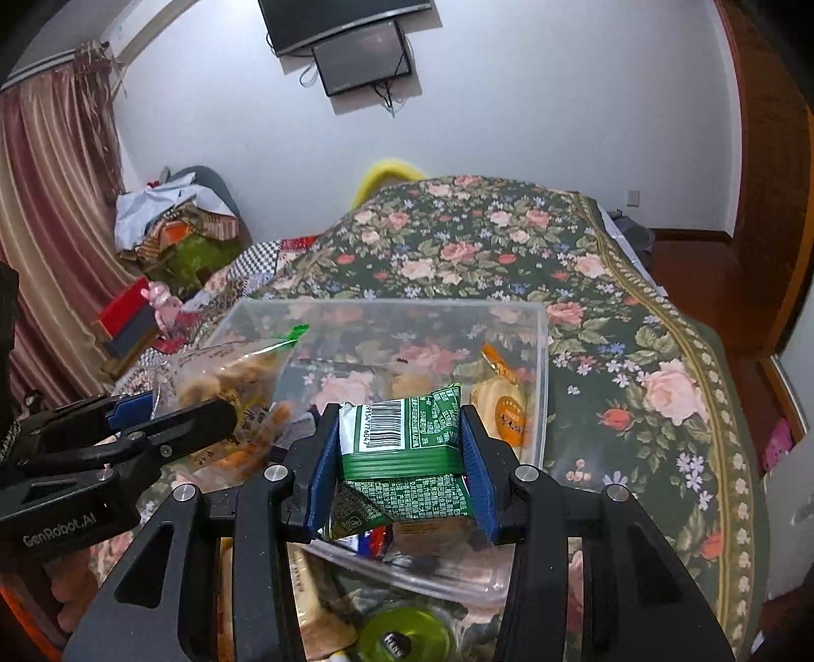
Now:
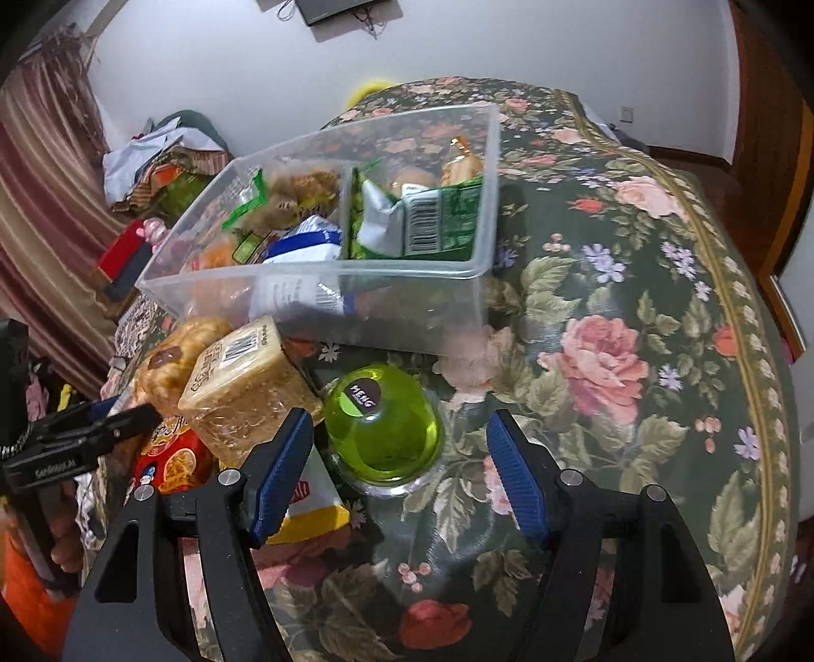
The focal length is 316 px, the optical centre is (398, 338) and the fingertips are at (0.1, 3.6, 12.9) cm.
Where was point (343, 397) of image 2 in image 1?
[379, 646]
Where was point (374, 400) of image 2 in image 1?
[404, 647]
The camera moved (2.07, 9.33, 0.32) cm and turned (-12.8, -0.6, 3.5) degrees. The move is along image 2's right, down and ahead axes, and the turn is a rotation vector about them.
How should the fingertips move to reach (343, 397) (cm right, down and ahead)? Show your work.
Match in image 1: (379, 646)
Lens distortion: too large to triangulate
Estimated depth ≈ 11.7 cm
Right of the camera = (x − centre x) × depth ÷ focal length = (343 − 398) × 11.7 ÷ 316 = -2.0 cm
Down from the camera = (y − centre y) × depth ÷ focal length = (397 − 338) × 11.7 ÷ 316 = 2.2 cm
From the fingertips = (right, down, depth) − fingertips = (-2.0, 2.2, 11.7) − (0.1, 3.6, 12.9) = (-2.1, -1.4, -1.2) cm
Between the fingers? maybe
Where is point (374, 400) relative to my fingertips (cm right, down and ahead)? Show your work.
Match in image 1: (404, 647)
Lens distortion: too large to triangulate
Estimated depth ≈ 11.4 cm
Right of the camera = (x − centre x) × depth ÷ focal length = (374 − 398) × 11.4 ÷ 316 = -0.9 cm
Down from the camera = (y − centre y) × depth ÷ focal length = (400 − 338) × 11.4 ÷ 316 = 2.2 cm
From the fingertips = (right, down, depth) − fingertips = (-0.9, 2.2, 11.4) − (0.1, 3.6, 12.9) = (-1.0, -1.4, -1.5) cm
Between the fingers? maybe
